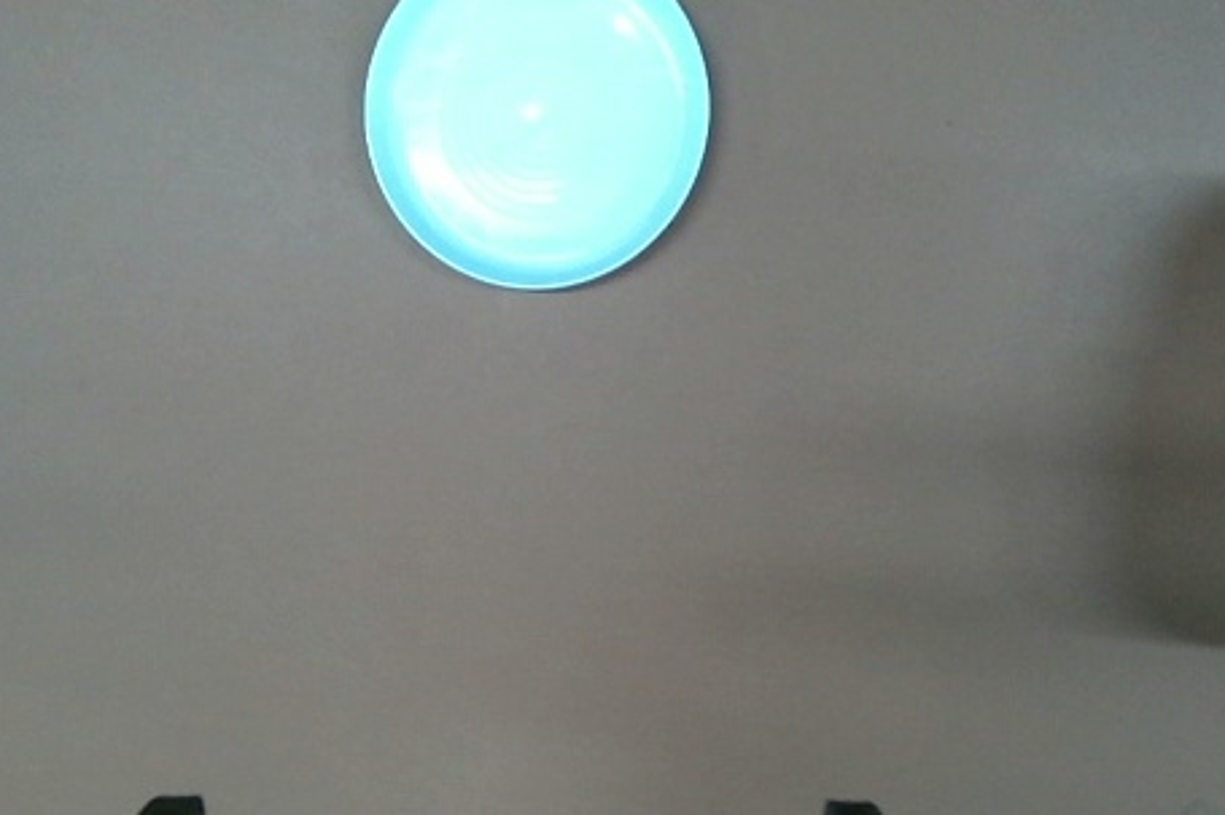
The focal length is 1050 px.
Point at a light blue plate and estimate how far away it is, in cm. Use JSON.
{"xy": [537, 76], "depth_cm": 56.2}
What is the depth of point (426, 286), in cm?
59.3
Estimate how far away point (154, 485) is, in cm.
62.8
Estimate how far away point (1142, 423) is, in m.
0.571
